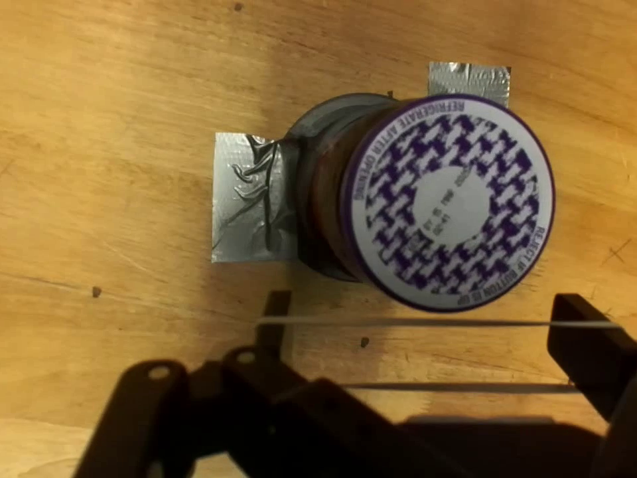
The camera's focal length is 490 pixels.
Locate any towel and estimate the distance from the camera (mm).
no towel visible
How far into the scene is the thin pale elastic @ (x=415, y=322), counting from the camera? No need to be exact.
roughly 288mm
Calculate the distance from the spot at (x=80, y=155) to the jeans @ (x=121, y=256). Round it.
jeans not found
